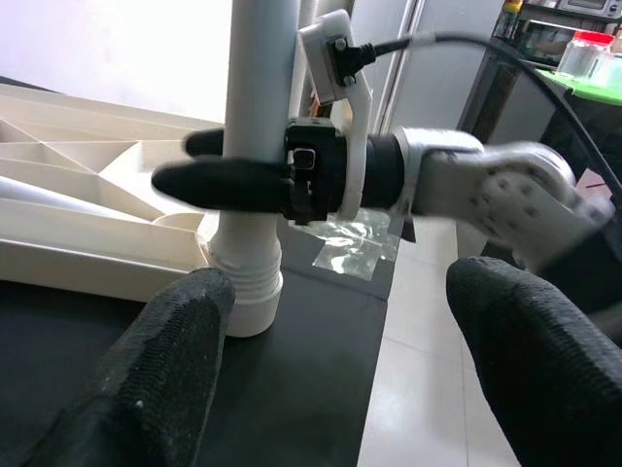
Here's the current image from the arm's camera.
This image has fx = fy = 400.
Input: If I drew a straight line from the surface at column 506, row 233 to the surface at column 33, row 333, how long would it be? (in centimetres) Just the number.
Output: 30.4
Input: When you look at this picture and think about how far things are from the camera, which would you say is nearer, the surface at column 485, row 359 or the surface at column 294, row 279?
Output: surface at column 485, row 359
Input: What distance is there between the surface at column 294, row 279 and the surface at column 513, row 275? (in centimetres) Just the number.
Output: 29.6
